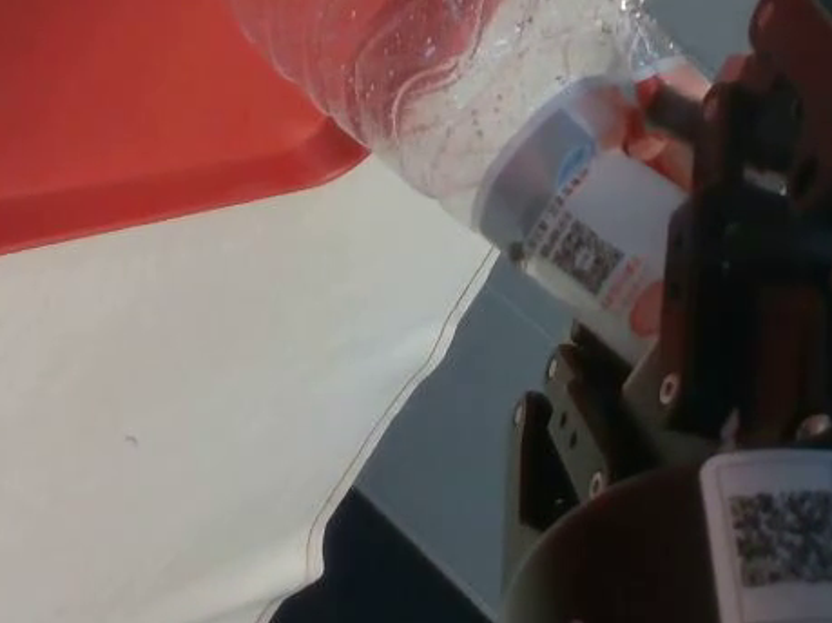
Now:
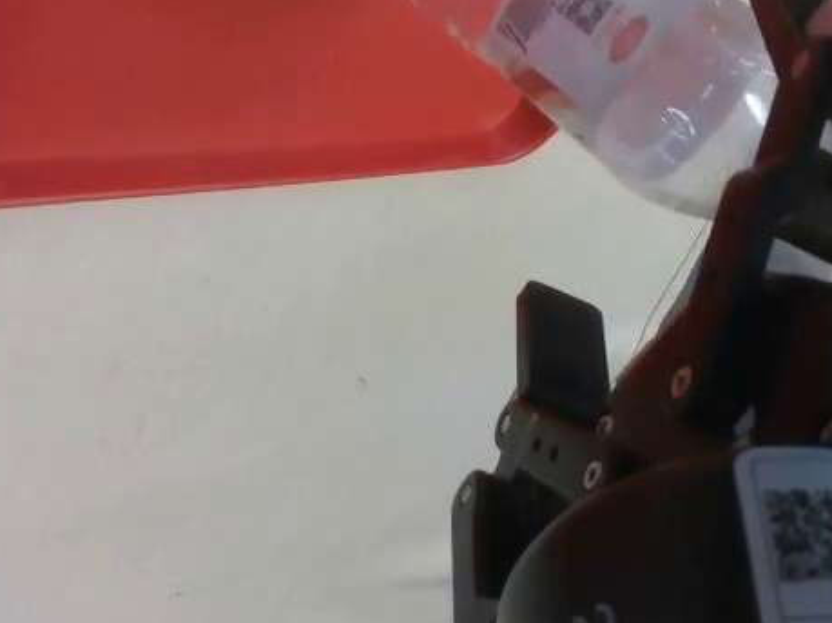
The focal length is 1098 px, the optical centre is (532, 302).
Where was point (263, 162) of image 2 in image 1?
[11, 218]
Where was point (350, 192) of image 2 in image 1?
[124, 234]
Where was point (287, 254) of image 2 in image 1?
[39, 316]
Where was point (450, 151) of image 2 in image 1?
[252, 177]
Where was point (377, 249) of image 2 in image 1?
[156, 293]
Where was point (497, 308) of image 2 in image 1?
[292, 334]
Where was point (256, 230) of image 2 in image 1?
out of view
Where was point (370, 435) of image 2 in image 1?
[140, 493]
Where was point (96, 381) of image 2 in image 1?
out of view
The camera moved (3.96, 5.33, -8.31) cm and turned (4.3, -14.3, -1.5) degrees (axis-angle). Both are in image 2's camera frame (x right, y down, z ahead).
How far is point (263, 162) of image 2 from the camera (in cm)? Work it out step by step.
In image 1: (11, 218)
Lens distortion: small
Corrected for the turn = (11, 218) rotated by (-4.3, 14.3, 1.5) degrees = (319, 295)
Disparity in y = 295 - 162 = 133 px
Pixels from centre = 295 - 302 = -7 px
Depth = (focal length * move down - pixels from centre * move ahead) / disparity = (1098 * 5.33 - (-7) * (-8.31)) / 133 = (5852.34 - 58.17) / 133 = 5794.17 / 133 = 43.6 cm
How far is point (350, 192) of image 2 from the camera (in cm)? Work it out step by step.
In image 1: (124, 234)
Lens distortion: small
Corrected for the turn = (124, 234) rotated by (-4.3, 14.3, 1.5) degrees = (416, 312)
Disparity in y = 312 - 192 = 120 px
Pixels from centre = 312 - 302 = 10 px
Depth = (focal length * move down - pixels from centre * move ahead) / disparity = (1098 * 5.33 - 10 * (-8.31)) / 120 = (5852.34 - (-83.1)) / 120 = 5935.44 / 120 = 49.5 cm
